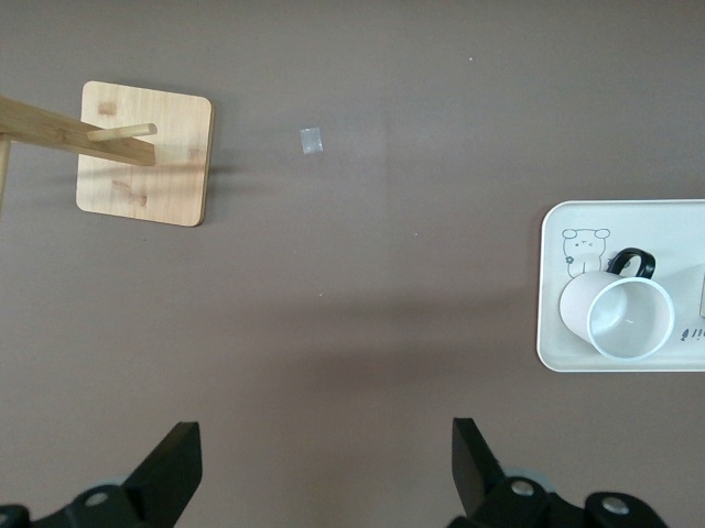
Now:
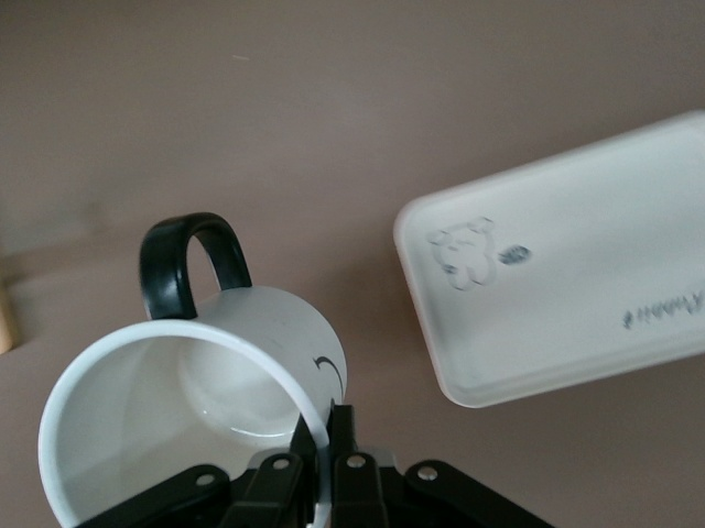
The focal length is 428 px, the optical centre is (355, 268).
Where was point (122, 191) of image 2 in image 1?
[342, 128]
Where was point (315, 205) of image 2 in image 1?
[488, 183]
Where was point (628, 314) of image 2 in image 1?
[686, 329]
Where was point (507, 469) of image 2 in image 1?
[563, 430]
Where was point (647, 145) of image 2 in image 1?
out of view
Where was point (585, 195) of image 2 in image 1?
[681, 233]
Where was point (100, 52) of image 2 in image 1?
[366, 21]
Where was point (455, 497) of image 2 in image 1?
on the gripper
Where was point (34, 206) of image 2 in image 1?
[265, 117]
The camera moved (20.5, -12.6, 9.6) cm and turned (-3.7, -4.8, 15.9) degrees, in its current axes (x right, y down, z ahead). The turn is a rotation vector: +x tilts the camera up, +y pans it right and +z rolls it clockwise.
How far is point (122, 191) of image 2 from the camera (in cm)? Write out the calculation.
Same point in image 1: (342, 128)
Lens distortion: small
Corrected for the turn = (342, 128) rotated by (3.7, 4.8, -15.9) degrees = (335, 102)
Shift in x = 335 - 122 = 213 px
Pixels from centre = 335 - 355 = -20 px
Depth = (focal length * move right - pixels from centre * move ahead) / shift = (428 * 20.5 - (-20) * 9.6) / 213 = (8774 - (-192)) / 213 = 8966 / 213 = 42.1 cm
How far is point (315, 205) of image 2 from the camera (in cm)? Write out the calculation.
Same point in image 1: (488, 183)
Lens distortion: small
Corrected for the turn = (488, 183) rotated by (3.7, 4.8, -15.9) degrees = (497, 111)
Shift in x = 497 - 315 = 182 px
Pixels from centre = 497 - 355 = 142 px
Depth = (focal length * move right - pixels from centre * move ahead) / shift = (428 * 20.5 - 142 * 9.6) / 182 = (8774 - 1363.2) / 182 = 7410.8 / 182 = 40.7 cm
